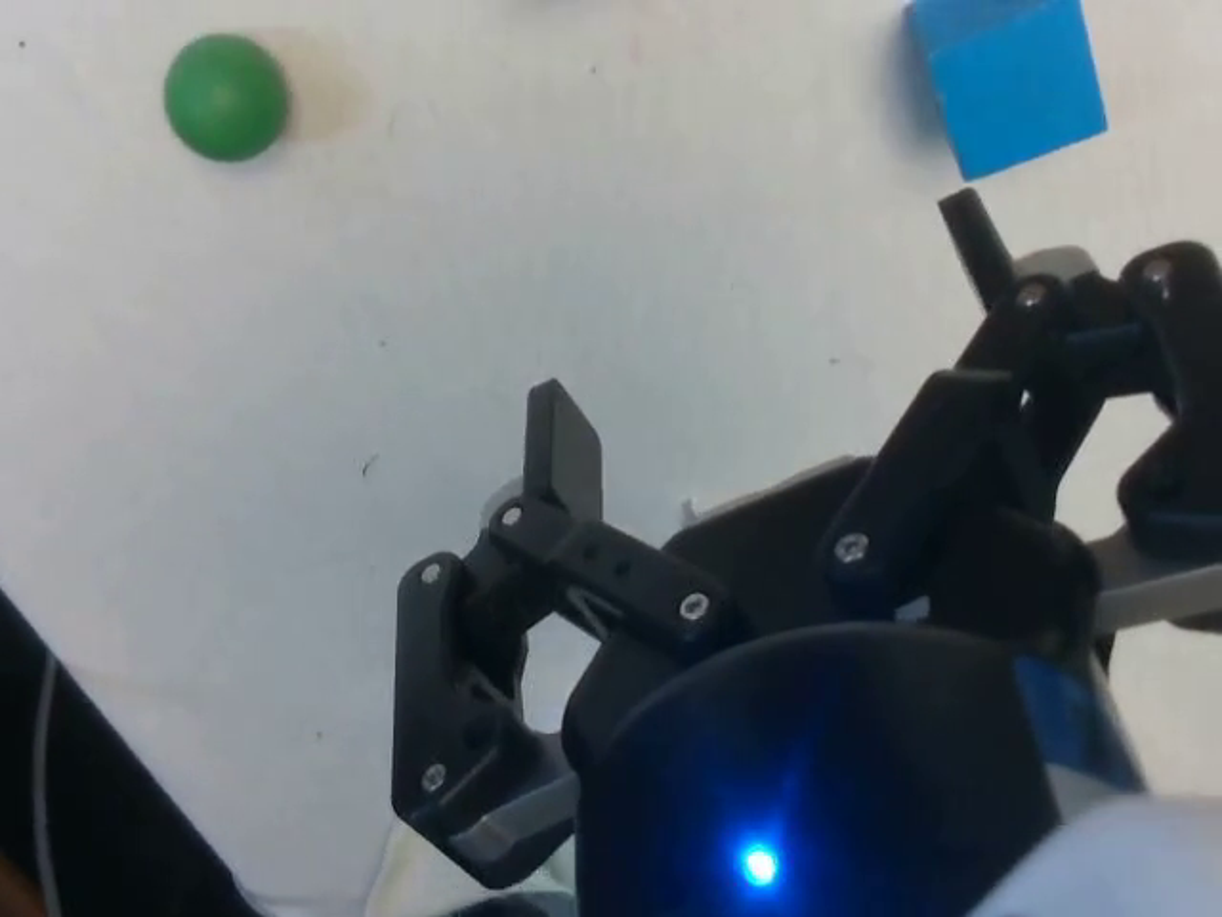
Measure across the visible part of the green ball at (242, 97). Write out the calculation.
Actual size ≈ 4.4 cm
Endpoints: (163, 97), (291, 97)
Size in the image = 291 - 163 = 128 px
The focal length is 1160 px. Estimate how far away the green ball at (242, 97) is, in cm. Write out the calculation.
Distance from the camera = focal length * actual size / size in the image = 1160 * 4.4 / 128 = 39.9 cm
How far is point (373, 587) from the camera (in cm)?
61.3
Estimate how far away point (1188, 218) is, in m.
0.461
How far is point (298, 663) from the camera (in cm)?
65.4
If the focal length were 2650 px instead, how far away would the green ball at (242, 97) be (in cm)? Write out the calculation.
Distance from the camera = focal length * actual size / size in the image = 2650 * 4.4 / 128 = 91.1 cm
